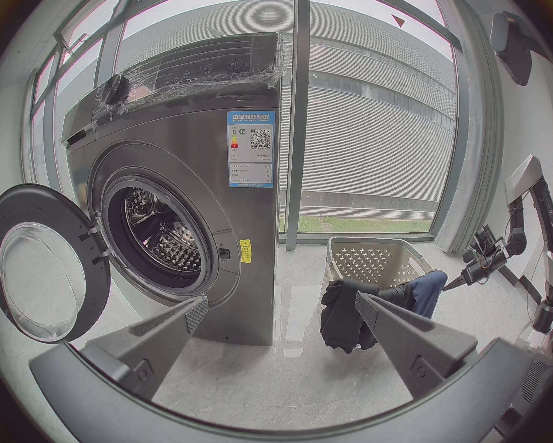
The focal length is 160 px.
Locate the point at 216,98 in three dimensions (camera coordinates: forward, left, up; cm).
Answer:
(17.5, 8.4, 16.9)

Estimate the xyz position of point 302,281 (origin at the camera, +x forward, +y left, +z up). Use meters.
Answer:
(0.834, -0.144, -0.332)

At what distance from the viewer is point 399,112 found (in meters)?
0.781

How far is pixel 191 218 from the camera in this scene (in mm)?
271

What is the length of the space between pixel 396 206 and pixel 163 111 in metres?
1.515

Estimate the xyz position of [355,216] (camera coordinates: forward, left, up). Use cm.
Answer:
(115.8, -62.1, 3.6)

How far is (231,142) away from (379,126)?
1128mm

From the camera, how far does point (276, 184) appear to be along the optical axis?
237 millimetres

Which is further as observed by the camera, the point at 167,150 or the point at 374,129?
the point at 374,129

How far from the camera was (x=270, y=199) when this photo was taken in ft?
0.804

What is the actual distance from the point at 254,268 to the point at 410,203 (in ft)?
4.832

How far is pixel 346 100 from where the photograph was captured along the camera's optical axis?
2.567 feet

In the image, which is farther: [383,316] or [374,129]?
[374,129]

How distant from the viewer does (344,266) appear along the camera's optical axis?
0.644m

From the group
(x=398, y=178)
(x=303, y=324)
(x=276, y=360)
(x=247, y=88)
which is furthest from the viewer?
(x=398, y=178)

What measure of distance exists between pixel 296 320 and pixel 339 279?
0.369 metres

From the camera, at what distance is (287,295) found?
0.752 meters

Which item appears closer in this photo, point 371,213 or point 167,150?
point 167,150

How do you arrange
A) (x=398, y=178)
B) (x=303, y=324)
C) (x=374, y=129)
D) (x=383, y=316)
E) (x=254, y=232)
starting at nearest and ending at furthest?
(x=383, y=316) → (x=254, y=232) → (x=303, y=324) → (x=374, y=129) → (x=398, y=178)

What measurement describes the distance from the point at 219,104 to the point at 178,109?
0.067 m

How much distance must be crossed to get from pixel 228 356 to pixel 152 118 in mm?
730

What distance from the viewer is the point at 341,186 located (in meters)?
1.050

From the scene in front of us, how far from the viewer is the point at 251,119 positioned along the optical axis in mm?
191
